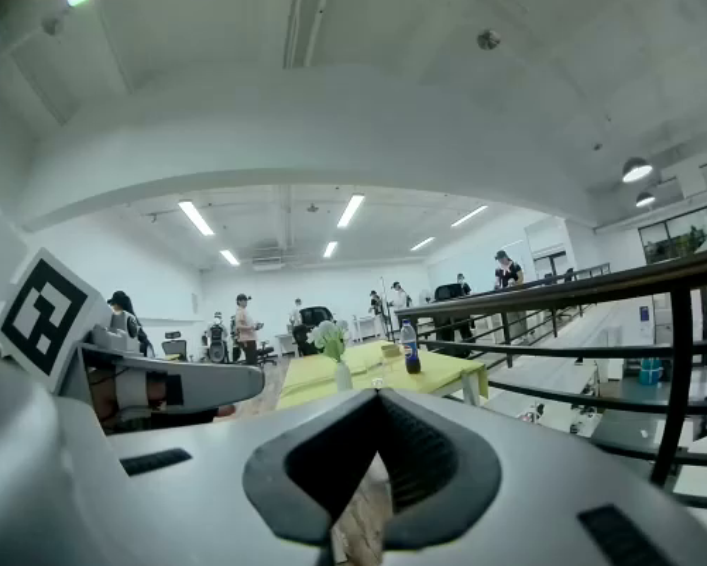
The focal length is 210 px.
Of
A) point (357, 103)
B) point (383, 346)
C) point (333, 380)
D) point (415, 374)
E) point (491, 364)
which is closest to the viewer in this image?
point (415, 374)

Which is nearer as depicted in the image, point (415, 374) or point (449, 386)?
point (449, 386)

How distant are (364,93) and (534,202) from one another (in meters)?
2.788

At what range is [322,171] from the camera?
1.580m

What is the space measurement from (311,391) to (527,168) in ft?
12.223

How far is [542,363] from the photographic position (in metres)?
1.848

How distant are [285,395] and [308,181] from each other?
1575mm

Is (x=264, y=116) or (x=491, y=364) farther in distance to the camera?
(x=491, y=364)

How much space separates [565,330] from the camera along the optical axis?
7.673 feet

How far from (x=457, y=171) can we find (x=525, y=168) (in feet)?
4.818

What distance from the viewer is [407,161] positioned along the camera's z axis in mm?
1773

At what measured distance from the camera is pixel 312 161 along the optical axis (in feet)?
5.007

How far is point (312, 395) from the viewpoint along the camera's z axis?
818mm

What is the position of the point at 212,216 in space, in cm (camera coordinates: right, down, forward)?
(-299.0, -137.6, 403.0)

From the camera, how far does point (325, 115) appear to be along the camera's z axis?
1.521 metres

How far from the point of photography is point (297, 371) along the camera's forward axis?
1242mm

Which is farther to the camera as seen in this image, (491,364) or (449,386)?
(491,364)

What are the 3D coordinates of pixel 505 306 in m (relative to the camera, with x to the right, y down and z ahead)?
(0.611, 0.098, 0.727)

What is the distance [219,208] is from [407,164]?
12.392 ft

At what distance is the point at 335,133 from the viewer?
155.6 centimetres

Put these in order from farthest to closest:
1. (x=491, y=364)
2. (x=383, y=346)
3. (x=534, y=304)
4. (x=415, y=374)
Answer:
1. (x=491, y=364)
2. (x=383, y=346)
3. (x=415, y=374)
4. (x=534, y=304)

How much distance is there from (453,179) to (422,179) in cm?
40.2

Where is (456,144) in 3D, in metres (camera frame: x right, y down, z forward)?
(1.085, -1.518, 1.905)
